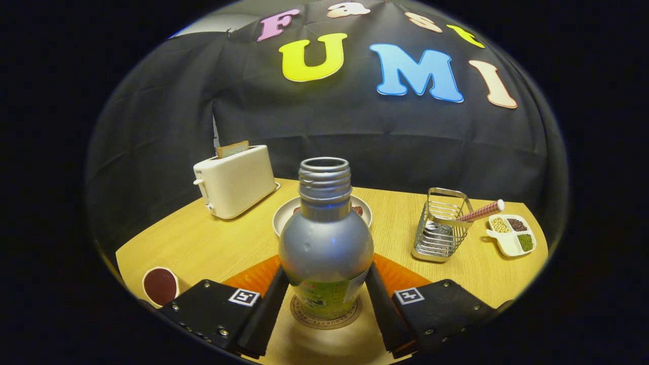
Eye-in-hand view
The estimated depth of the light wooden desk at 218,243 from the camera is 0.271 m.
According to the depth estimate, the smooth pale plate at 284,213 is 0.339 m from the camera.
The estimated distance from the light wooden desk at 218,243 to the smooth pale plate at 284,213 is 0.166 m.
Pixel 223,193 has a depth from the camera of 0.333 m.
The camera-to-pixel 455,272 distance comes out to 0.149 m.
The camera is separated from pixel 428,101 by 0.378 m.
